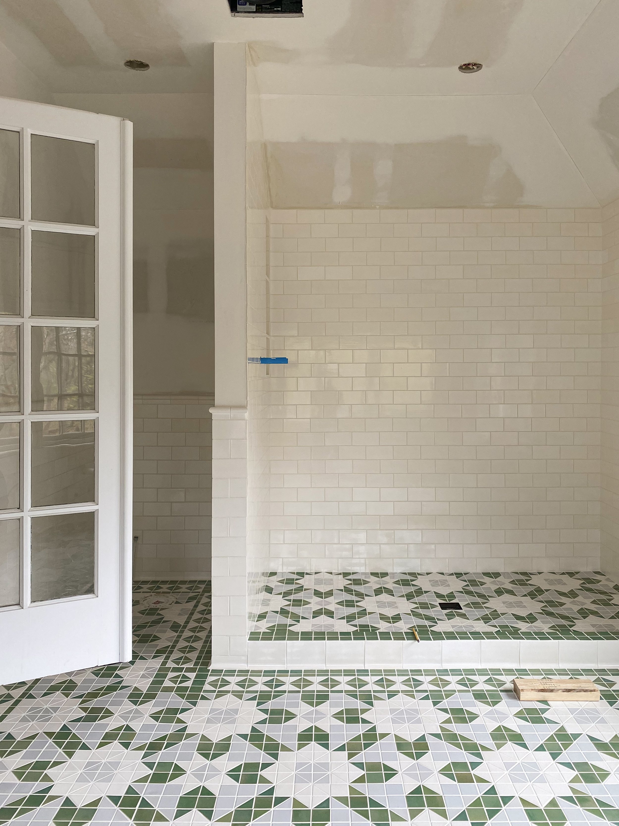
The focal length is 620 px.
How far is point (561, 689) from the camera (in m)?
2.697
